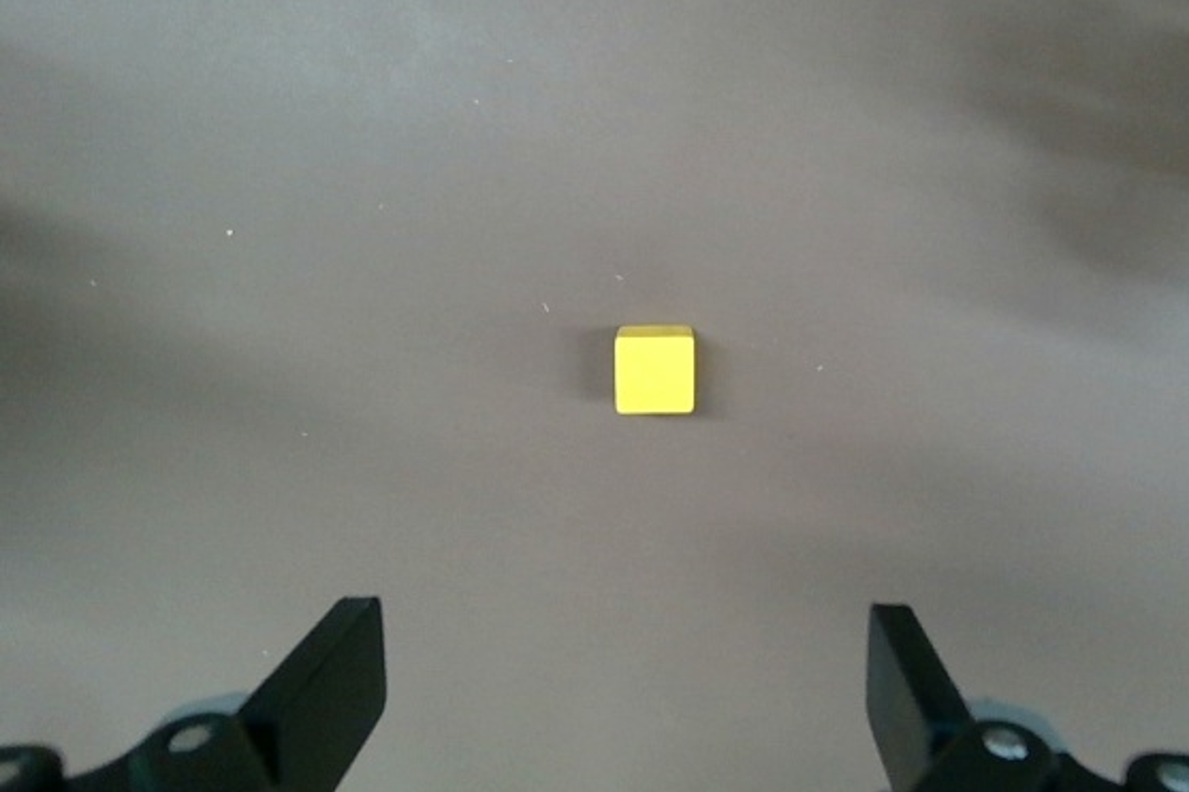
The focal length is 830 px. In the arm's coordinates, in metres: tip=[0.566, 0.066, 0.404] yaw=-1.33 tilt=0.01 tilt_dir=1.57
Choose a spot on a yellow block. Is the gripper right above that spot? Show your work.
Yellow block: pixel (656, 368)
Spot straight below the gripper: (670, 354)
Gap right in the picture ≈ -0.008 m
Gap up in the picture ≈ -0.009 m
Picture right, in the arm's axes = (cos(yaw), sin(yaw)) = (cos(-1.33), sin(-1.33)) = (0.238, -0.971)
Picture up, in the arm's axes = (-sin(yaw), cos(yaw)) = (0.971, 0.238)
Move = gap right × picture right + gap up × picture up = -0.008 × (0.238, -0.971) + (-0.009) × (0.971, 0.238) = (-0.011, 0.006) m
Goal = tip + move = (0.566, 0.066) + (-0.011, 0.006) = (0.555, 0.072) m
Length of the move = √((-0.011)² + 0.006²) = 0.013 m
Lined up (within 0.02 m)? 0.013 < 0.02, so yes
